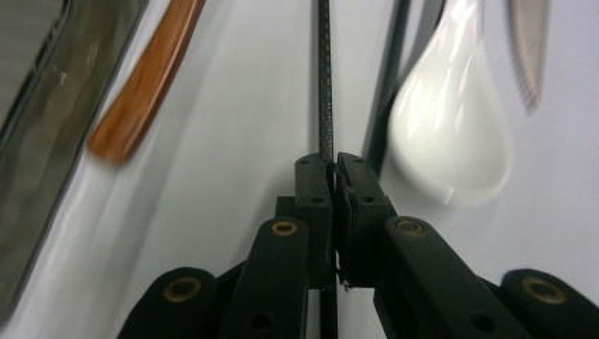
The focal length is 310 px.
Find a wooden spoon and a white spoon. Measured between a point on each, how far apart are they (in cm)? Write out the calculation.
Wooden spoon: pixel (144, 78), depth ≈ 11.7 cm
White spoon: pixel (452, 133), depth ≈ 11.2 cm
Gap in the image plane ≈ 11.8 cm
Depth gap = 11.7 - 11.2 = 0.5 cm
Total distance = √(gap in the image plane² + depth gap²) = √(11.8² + 0.5²) = 11.8 cm
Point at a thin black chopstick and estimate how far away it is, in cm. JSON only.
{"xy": [325, 85], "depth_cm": 12.3}
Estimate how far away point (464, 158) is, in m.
0.109
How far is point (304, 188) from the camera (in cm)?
8.2
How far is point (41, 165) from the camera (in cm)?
9.9
